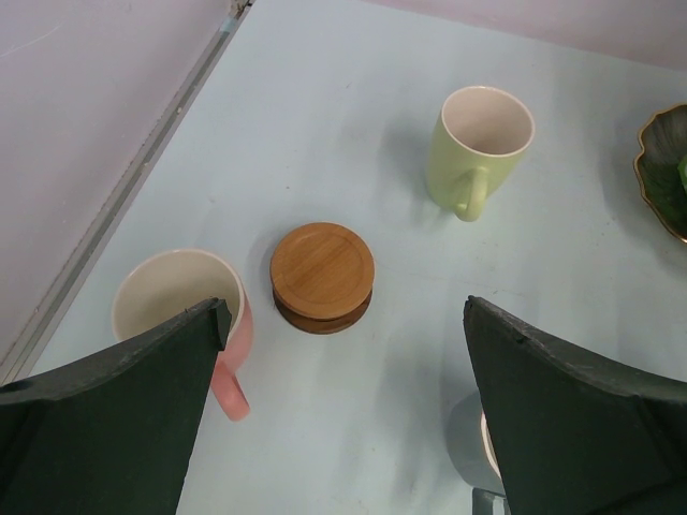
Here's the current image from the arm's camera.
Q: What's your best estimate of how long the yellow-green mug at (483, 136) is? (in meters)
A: It's about 0.118 m long.
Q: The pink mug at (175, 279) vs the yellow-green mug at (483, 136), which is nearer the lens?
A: The pink mug is in front.
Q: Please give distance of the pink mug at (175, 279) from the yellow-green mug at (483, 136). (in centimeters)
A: I get 30.3 cm.
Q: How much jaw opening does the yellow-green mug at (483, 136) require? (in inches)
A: 2.9 in
